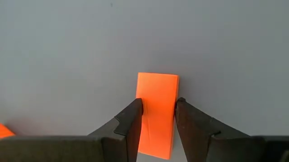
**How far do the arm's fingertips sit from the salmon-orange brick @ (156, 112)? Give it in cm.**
0.6cm

